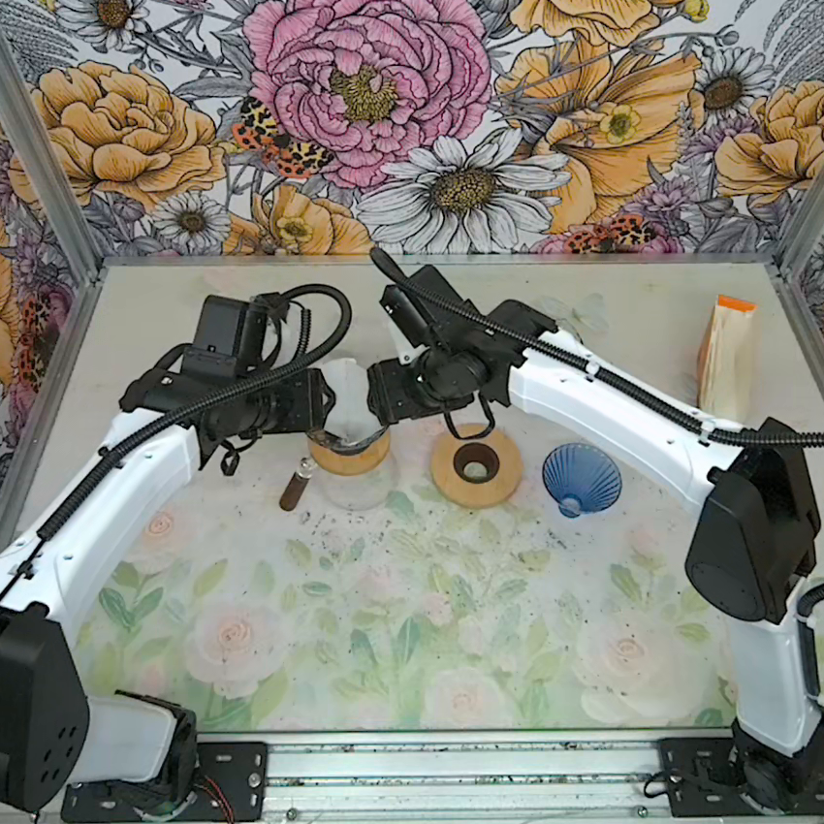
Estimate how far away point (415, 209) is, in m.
1.204
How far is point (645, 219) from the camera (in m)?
1.230
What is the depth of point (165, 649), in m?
0.843
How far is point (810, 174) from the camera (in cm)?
115.4
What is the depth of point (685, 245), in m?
1.278
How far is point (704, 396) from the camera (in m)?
1.018
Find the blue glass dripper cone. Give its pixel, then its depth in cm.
(577, 490), 95.0 cm
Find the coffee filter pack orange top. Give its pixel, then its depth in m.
(722, 368), 1.003 m
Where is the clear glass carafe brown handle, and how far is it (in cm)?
(347, 483), 96.6 cm
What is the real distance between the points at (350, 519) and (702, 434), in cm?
53.1
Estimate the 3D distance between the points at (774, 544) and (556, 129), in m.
0.729
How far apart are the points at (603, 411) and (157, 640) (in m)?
0.604
